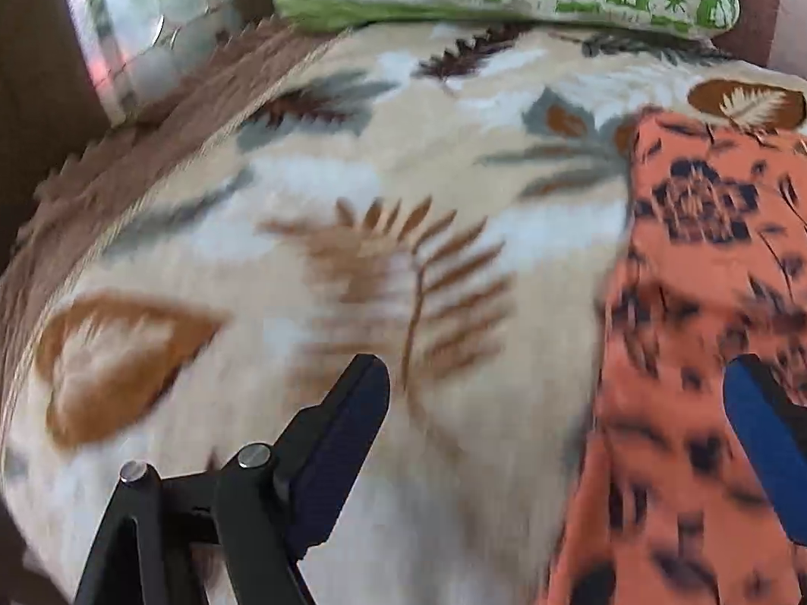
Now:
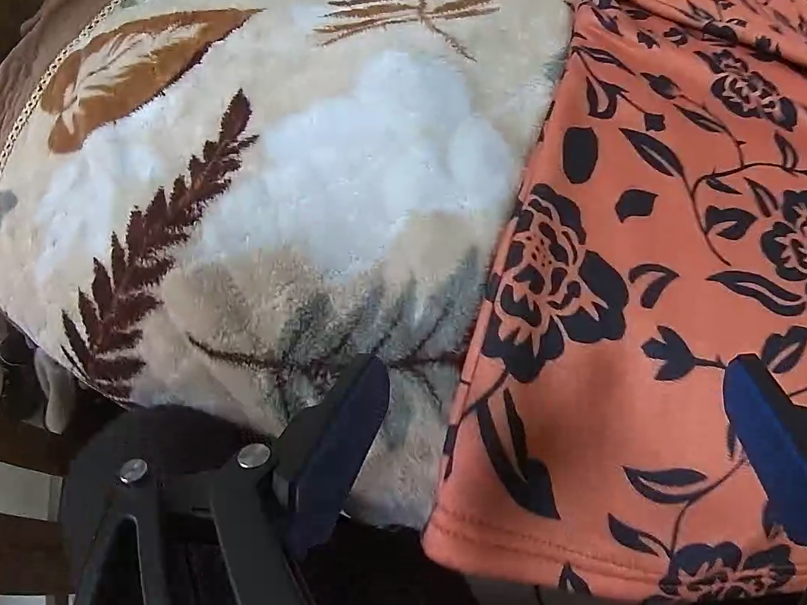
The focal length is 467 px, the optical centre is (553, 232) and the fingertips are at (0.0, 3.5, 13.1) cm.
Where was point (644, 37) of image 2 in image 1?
[690, 373]
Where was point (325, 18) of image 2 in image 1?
[296, 355]
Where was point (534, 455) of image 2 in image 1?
out of view
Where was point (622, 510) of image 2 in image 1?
out of view
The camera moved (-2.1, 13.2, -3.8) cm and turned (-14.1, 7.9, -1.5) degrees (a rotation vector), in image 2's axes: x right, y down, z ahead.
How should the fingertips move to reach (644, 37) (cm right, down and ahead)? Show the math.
Match in image 1: (690, 373)
Lens distortion: too large to triangulate
Depth by eye ≈ 25.5 cm
Right of the camera ≈ 5.3 cm
Down from the camera ≈ -11.5 cm
Offset = (right, down, depth) − fingertips = (5.3, -11.5, 25.5) − (0.0, 3.5, 13.1) = (5.3, -15.0, 12.4) cm
Between the fingers? no
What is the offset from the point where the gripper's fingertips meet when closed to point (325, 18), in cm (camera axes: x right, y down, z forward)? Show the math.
Match in image 1: (296, 355)
Lens distortion: too large to triangulate
Depth by eye ≈ 22.3 cm
Right of the camera ≈ -13.0 cm
Down from the camera ≈ -12.2 cm
Offset = (right, down, depth) − fingertips = (-13.0, -12.2, 22.3) − (0.0, 3.5, 13.1) = (-13.0, -15.7, 9.2) cm
Between the fingers? no
